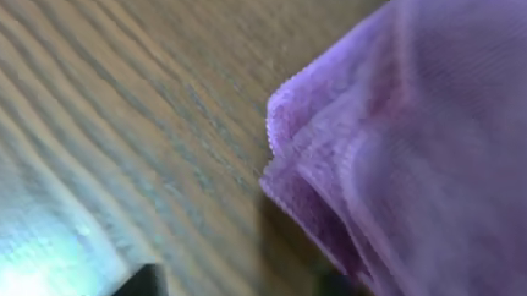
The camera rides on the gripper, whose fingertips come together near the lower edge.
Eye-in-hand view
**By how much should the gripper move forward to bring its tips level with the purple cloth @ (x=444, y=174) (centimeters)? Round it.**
5 centimetres

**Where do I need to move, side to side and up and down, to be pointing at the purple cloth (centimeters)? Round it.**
7 centimetres to the right and 0 centimetres up

